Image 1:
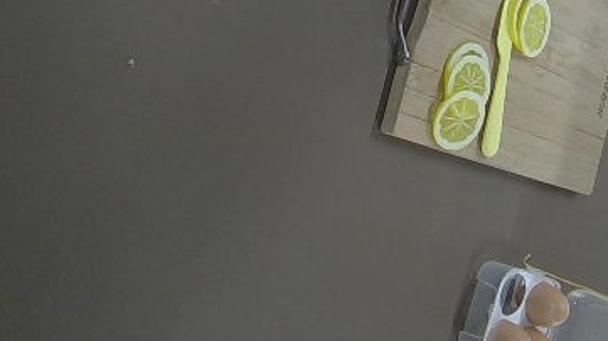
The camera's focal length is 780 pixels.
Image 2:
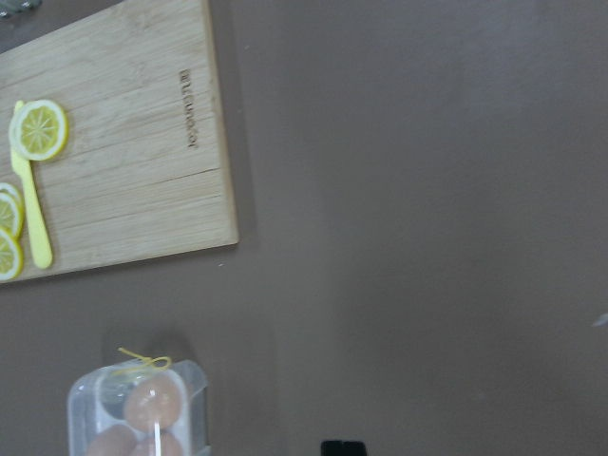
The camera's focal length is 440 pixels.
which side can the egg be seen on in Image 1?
right

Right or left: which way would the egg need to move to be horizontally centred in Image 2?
right

